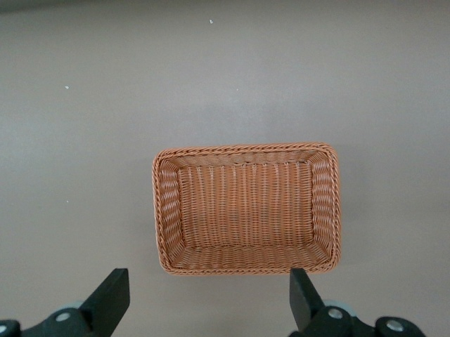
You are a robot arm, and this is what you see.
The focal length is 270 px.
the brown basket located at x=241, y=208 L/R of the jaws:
right
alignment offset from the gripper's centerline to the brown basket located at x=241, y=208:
right 2 in, then down 2 in
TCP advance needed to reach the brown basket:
16 in
